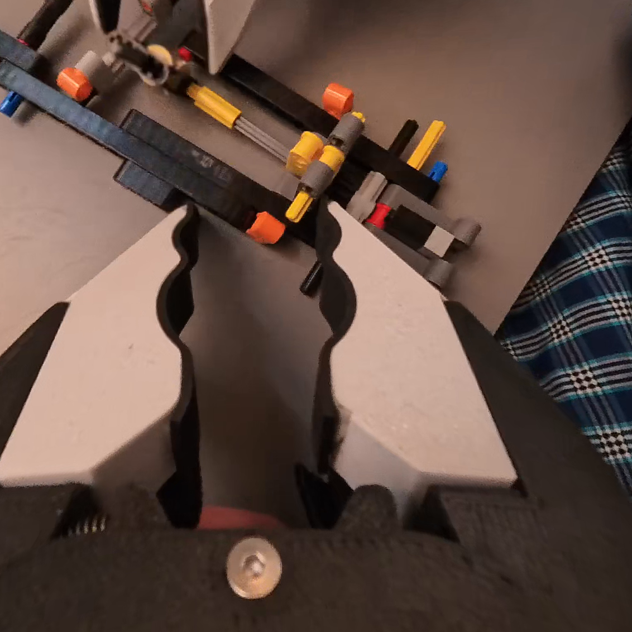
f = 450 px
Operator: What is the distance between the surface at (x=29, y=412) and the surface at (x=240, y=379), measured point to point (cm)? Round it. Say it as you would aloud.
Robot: eight centimetres
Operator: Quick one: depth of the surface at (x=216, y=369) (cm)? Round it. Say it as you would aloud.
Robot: fifteen centimetres
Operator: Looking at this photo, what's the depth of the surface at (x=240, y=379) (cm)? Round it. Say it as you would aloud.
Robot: fifteen centimetres
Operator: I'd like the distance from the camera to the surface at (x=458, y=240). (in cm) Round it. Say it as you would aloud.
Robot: fifteen centimetres
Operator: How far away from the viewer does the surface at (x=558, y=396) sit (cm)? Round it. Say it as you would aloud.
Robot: seventeen centimetres
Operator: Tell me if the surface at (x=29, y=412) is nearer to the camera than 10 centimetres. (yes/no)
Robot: yes
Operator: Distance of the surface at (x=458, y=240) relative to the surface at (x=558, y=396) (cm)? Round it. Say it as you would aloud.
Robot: seven centimetres
